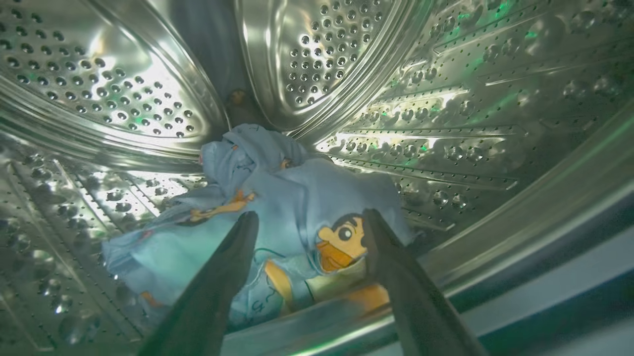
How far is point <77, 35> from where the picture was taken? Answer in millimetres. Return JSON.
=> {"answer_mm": 208}
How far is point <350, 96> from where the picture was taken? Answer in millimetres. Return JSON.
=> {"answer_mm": 298}
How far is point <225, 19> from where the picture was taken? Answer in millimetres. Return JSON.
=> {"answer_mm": 229}
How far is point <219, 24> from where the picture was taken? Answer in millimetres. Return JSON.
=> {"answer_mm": 231}
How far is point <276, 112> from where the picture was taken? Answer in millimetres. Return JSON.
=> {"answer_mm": 307}
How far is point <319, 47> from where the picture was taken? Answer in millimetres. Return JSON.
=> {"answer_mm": 269}
